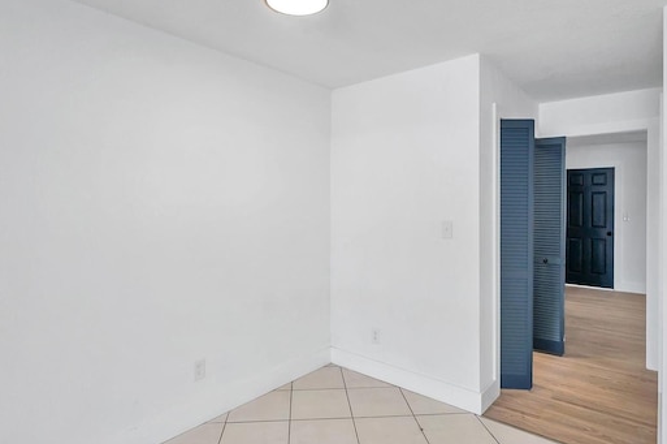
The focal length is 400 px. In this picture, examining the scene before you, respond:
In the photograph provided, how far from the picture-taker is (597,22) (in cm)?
222

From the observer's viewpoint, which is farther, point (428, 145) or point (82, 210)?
point (428, 145)

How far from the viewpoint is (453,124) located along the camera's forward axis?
9.23ft

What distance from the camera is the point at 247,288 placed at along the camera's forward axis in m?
2.88

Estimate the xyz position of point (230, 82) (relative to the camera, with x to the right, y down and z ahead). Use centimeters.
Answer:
(-71, -96, 272)

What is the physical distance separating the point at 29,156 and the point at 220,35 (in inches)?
48.1

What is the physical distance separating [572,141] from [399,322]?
4.14m

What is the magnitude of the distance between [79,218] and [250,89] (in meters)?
1.41

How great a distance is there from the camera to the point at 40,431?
1.94m

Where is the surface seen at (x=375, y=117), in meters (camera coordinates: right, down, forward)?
(0.34, -0.85, 3.26)

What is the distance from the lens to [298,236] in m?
3.28

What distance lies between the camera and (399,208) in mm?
3132

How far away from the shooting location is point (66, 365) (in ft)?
6.64

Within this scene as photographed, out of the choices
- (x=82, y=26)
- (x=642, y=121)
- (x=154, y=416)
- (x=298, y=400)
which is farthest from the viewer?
(x=642, y=121)

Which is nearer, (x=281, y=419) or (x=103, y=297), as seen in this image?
(x=103, y=297)

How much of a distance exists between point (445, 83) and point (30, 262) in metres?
2.68

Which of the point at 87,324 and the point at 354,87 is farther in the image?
the point at 354,87

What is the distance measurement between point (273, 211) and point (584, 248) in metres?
5.84

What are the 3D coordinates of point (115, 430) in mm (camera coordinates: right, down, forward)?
(-1170, 1109, 2210)

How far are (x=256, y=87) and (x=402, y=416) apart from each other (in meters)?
2.47

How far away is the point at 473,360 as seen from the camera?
279 centimetres

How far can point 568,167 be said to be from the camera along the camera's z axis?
6.76m

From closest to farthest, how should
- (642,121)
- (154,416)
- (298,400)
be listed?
1. (154,416)
2. (298,400)
3. (642,121)
